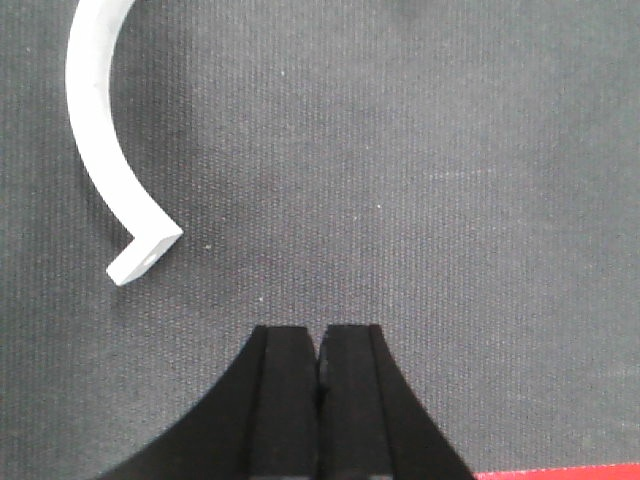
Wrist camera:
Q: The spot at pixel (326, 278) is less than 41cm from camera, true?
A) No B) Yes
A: B
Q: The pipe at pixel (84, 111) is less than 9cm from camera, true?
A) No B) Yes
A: A
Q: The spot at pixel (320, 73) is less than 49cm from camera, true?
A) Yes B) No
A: A
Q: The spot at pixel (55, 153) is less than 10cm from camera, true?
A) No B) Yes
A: A
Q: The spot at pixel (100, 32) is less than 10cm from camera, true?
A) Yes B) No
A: B
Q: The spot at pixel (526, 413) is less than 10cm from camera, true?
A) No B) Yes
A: A
